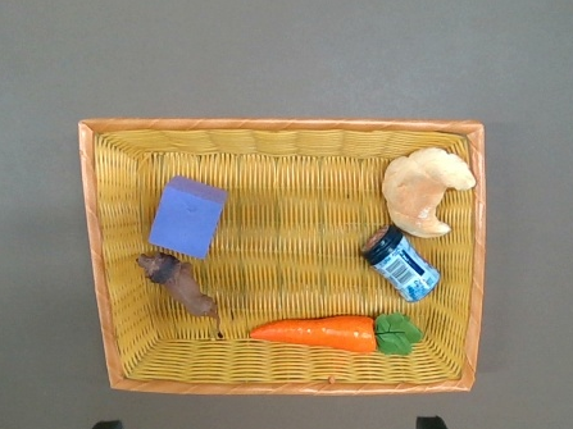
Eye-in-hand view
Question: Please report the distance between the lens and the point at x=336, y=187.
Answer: It's 55.1 cm away.

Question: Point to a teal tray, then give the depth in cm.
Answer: I can't answer that: there isn't a teal tray in the photo.

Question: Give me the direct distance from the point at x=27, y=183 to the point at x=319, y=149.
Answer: Just about 32.9 cm.

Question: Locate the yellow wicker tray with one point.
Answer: x=474, y=258

